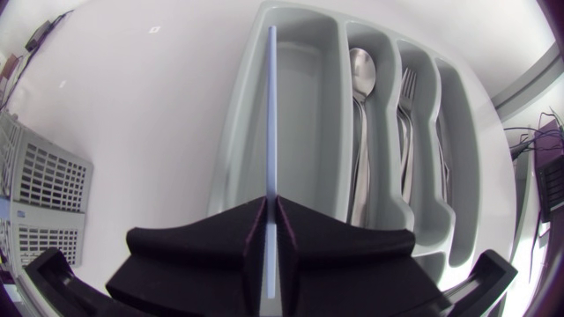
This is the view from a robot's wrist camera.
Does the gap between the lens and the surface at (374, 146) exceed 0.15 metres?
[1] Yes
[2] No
[1] Yes
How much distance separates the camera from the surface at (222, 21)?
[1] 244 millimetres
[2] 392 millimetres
[1] 244 millimetres
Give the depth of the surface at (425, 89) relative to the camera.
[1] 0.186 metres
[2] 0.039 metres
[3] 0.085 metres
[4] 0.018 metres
[1] 0.186 metres
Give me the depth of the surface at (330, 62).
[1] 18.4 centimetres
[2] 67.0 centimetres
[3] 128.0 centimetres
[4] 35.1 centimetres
[1] 18.4 centimetres
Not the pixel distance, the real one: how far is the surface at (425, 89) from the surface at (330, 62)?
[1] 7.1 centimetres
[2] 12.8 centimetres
[2] 12.8 centimetres
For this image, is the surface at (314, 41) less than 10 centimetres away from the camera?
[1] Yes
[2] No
[2] No
